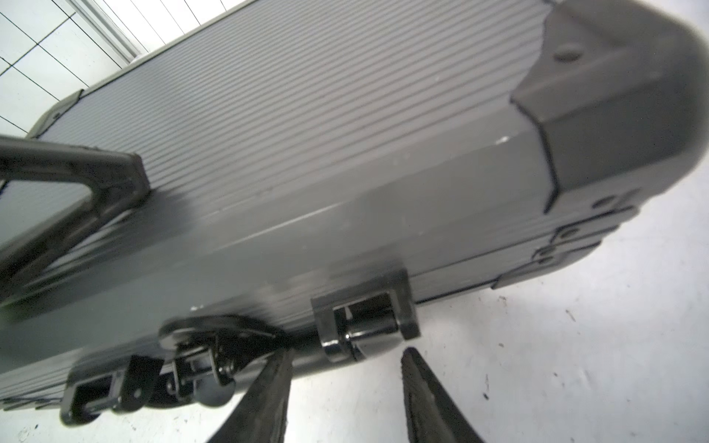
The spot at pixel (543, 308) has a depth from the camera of 0.127 meters.
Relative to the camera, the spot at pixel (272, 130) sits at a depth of 0.093 meters.
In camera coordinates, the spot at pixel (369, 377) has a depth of 0.134 meters.
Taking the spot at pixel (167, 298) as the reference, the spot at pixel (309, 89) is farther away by 0.021 meters.
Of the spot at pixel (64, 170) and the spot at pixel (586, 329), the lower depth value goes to the spot at pixel (64, 170).
